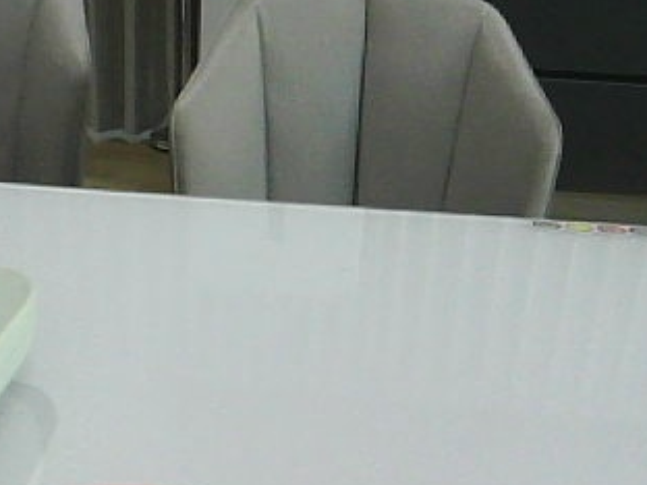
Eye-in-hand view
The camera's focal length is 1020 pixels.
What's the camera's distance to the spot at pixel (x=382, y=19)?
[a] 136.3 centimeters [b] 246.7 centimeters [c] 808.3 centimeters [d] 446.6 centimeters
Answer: [a] 136.3 centimeters
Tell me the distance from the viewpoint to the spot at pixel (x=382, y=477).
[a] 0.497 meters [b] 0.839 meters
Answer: [a] 0.497 meters
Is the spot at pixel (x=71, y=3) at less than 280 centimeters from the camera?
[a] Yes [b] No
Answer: [a] Yes
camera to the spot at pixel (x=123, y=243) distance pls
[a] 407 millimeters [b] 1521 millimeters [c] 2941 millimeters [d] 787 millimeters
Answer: [d] 787 millimeters
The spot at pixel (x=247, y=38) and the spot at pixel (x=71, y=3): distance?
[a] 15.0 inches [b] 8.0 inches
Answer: [a] 15.0 inches
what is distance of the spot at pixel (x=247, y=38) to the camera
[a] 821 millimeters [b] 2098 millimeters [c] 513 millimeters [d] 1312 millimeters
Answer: [d] 1312 millimeters
